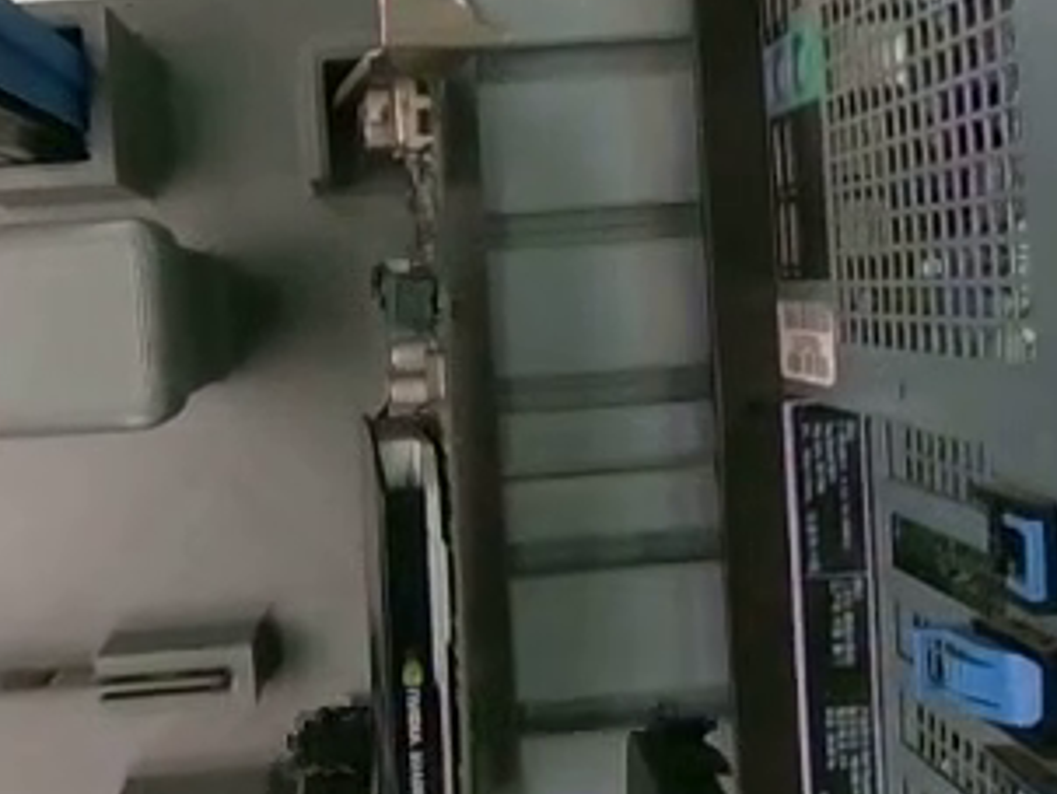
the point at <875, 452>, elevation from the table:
2 centimetres
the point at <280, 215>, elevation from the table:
0 centimetres
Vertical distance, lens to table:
33 centimetres
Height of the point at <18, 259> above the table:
15 centimetres
